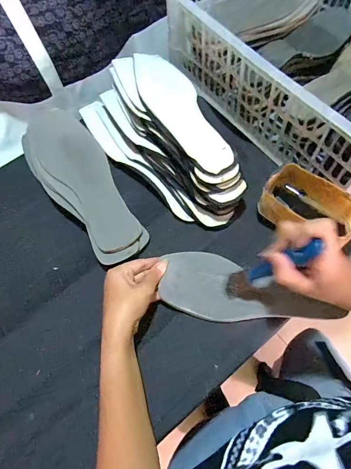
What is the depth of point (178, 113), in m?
0.464
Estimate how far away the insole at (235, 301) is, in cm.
40.3
